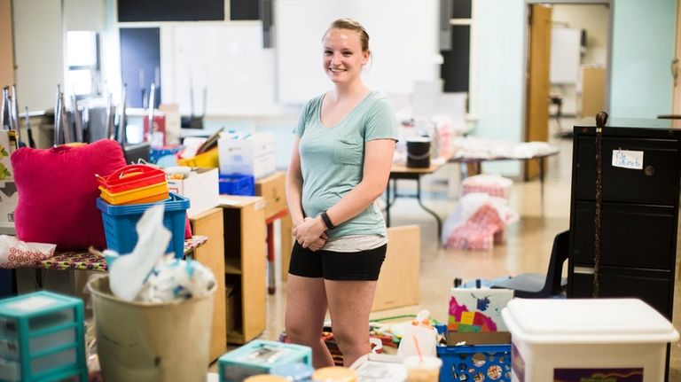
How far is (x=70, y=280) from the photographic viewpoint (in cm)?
340

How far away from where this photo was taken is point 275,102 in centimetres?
962

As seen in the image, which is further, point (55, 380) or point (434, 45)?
point (434, 45)

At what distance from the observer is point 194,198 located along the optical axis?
3861mm

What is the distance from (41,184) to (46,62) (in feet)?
15.3

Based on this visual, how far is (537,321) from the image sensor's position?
2.19 m

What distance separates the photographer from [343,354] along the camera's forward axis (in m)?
2.87

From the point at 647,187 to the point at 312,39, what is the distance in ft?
21.3

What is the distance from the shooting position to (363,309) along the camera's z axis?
2779mm

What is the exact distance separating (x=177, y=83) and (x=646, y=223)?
7330 millimetres

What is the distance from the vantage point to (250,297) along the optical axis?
4.39 metres

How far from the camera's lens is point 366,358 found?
7.28 ft

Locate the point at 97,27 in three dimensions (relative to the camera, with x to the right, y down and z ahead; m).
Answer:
(-2.65, -1.78, 9.35)

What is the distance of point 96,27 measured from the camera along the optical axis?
30.4 ft

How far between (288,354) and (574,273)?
175cm

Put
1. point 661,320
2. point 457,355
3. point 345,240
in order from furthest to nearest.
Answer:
1. point 457,355
2. point 345,240
3. point 661,320

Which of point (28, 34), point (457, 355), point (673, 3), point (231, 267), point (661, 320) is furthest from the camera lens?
point (673, 3)

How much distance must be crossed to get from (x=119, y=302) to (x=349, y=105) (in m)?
1.16

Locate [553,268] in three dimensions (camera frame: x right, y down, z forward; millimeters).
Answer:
(915, 331, 3676)

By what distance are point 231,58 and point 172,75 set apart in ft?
2.36

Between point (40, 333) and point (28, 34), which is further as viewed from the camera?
point (28, 34)

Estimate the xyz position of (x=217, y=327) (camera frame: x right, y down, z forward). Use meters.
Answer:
(-0.58, 0.64, 4.03)

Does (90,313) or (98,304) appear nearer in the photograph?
(98,304)
